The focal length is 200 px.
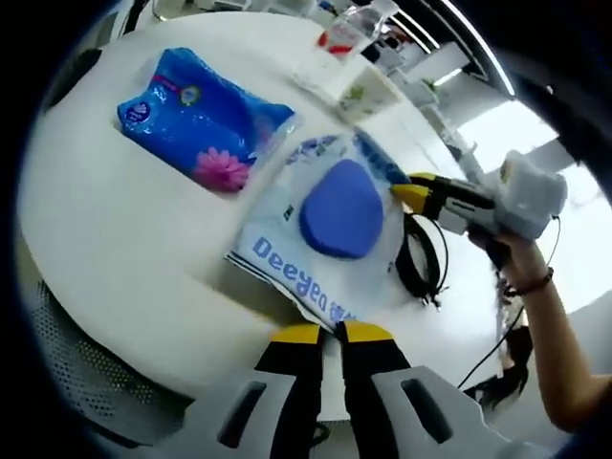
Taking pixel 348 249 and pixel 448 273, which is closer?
pixel 348 249

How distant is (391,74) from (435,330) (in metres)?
3.130

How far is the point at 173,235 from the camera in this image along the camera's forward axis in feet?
0.294

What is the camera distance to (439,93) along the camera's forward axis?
11.441 ft

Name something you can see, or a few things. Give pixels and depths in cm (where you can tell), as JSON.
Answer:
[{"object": "coiled black cable", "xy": [421, 263]}, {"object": "blue tissue pack", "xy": [207, 119], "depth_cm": 10.9}, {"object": "white Deeyeo wipes pack", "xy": [337, 207], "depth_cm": 16.1}, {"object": "round white table", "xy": [115, 249]}]

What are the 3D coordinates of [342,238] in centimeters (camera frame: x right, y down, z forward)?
(1.2, 0.2, 15.3)

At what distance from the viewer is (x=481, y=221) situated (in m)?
0.160

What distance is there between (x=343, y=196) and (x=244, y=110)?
0.351 feet

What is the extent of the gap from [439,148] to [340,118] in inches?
27.37

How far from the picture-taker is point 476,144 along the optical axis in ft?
4.415

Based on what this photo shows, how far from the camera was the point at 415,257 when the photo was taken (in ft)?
0.773

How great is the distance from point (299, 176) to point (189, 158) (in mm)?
84

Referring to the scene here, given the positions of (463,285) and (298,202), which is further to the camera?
(463,285)

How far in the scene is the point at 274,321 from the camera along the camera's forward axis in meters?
0.112

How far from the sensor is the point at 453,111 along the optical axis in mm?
3231

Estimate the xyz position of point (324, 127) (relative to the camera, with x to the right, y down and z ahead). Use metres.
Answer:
(-0.002, -0.125, 0.213)

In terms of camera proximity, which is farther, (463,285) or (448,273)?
(463,285)

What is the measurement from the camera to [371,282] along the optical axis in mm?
162
